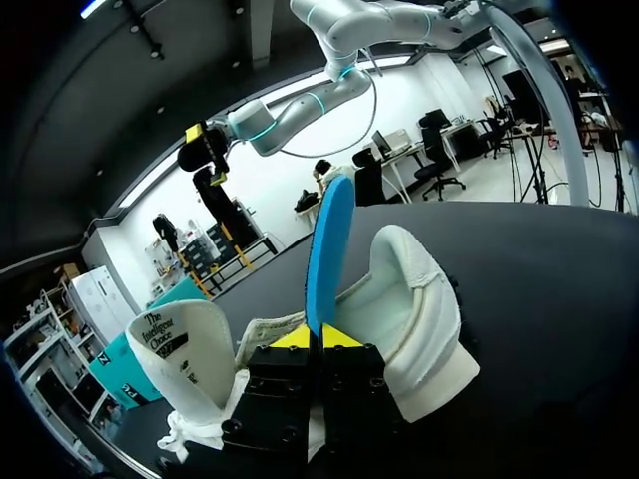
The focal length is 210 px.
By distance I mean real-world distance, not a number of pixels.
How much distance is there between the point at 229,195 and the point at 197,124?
2.883m

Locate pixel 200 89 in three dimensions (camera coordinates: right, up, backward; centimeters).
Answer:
(-175.1, 232.8, -213.4)

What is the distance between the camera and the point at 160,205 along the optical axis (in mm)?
2689

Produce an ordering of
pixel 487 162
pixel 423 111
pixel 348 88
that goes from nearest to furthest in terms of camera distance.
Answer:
pixel 348 88 < pixel 487 162 < pixel 423 111

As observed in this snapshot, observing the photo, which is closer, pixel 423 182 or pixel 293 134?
pixel 293 134

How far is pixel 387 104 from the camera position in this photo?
3094 mm

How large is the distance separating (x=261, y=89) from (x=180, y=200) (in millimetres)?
2096

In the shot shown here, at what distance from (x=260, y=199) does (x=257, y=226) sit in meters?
0.455

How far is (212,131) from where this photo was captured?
1.218 feet

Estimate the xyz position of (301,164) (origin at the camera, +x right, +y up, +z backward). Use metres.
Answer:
(-0.246, 1.209, -2.988)

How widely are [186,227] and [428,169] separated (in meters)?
3.647

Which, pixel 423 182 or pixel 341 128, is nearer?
pixel 341 128

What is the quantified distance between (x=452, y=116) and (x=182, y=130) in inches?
207.11

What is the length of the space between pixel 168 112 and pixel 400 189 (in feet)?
12.736

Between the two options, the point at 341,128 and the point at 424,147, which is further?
the point at 341,128

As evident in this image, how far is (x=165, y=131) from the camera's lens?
2185 mm

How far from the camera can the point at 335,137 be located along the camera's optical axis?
3.027m

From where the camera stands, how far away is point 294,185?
118.85 inches

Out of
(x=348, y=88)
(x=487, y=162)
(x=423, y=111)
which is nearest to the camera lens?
(x=348, y=88)

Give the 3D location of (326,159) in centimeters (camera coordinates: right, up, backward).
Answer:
(14.5, 130.9, -302.8)

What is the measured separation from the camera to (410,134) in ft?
10.678

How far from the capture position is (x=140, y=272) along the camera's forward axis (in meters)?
2.626

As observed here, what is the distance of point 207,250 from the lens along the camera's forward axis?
259.0cm
